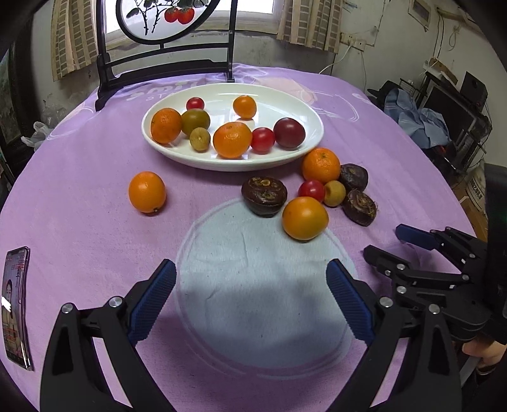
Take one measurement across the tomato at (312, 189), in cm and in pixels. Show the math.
Real size ~ 2.7 cm
Edges: (299, 186), (325, 193)
Size in pixels = sqrt((325 - 299)**2 + (193 - 186)**2) = 27 px
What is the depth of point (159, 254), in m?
0.150
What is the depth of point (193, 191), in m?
0.192
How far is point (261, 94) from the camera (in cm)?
31.9
